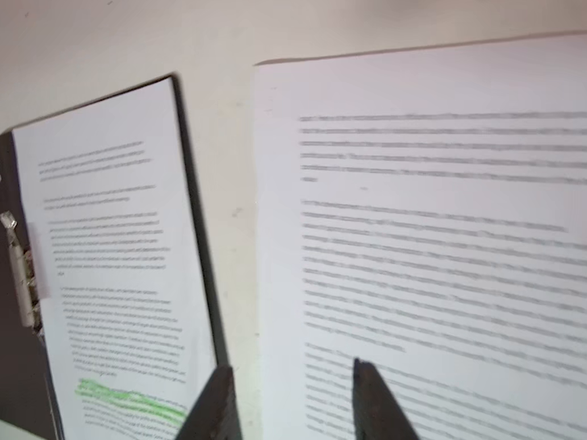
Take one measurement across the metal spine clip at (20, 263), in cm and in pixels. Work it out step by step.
Actual span ≈ 11.4 cm
Edge pixels: (10, 212), (35, 332)
Apparent span = √((35 - 10)² + (332 - 212)²) = 123 px
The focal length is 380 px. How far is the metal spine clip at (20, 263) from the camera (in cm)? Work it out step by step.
Distance = focal length × actual span / apparent span = 380 × 11.4 / 123 = 35.2 cm
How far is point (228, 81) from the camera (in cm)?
24.0
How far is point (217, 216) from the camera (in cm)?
25.7
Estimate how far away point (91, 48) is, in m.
0.301
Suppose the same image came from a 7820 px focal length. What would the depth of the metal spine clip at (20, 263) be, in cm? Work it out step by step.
Distance = focal length × actual span / apparent span = 7820 × 11.4 / 123 = 724.8 cm
